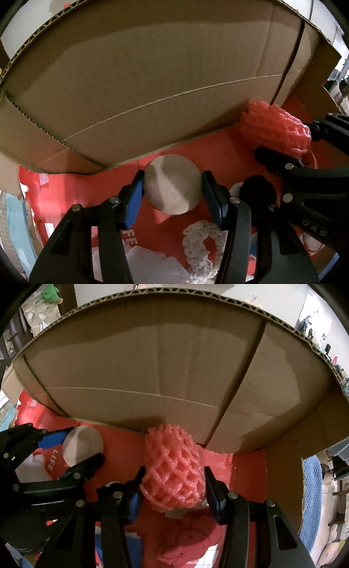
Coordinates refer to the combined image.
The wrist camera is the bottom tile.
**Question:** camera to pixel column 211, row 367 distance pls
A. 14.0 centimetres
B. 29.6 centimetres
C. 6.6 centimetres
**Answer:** C

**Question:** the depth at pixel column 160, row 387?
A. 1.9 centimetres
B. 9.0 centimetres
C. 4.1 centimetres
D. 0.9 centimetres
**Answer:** B

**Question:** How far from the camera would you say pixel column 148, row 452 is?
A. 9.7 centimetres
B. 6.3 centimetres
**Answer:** A

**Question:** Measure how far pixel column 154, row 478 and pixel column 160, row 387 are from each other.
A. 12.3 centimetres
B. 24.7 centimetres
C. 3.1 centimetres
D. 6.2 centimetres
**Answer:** D

